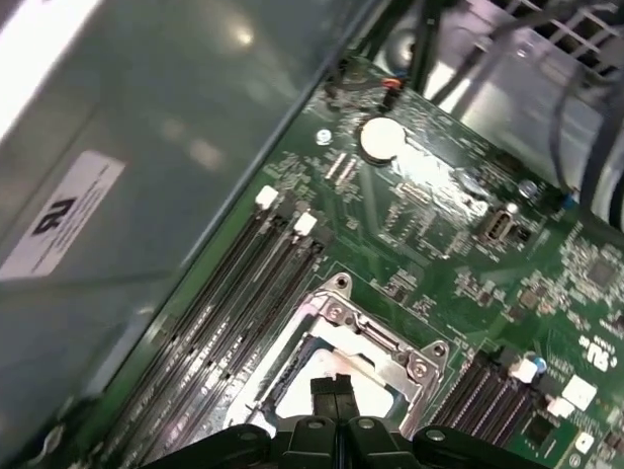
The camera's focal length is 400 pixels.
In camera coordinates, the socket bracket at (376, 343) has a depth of 0.184 m.
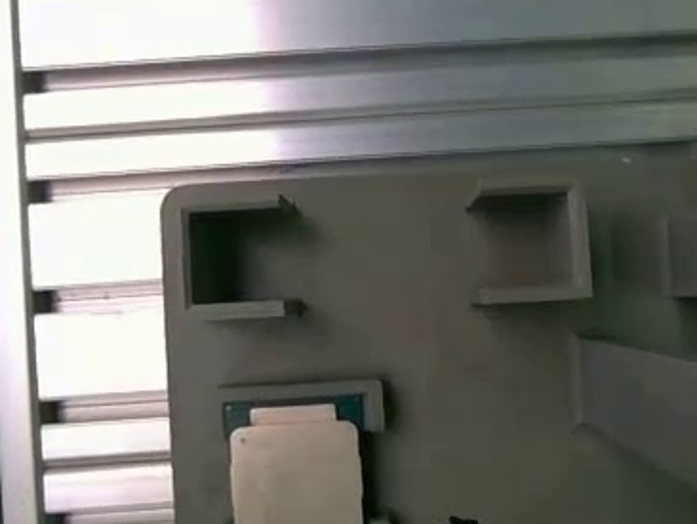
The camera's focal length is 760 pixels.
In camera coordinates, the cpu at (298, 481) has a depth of 0.251 m.
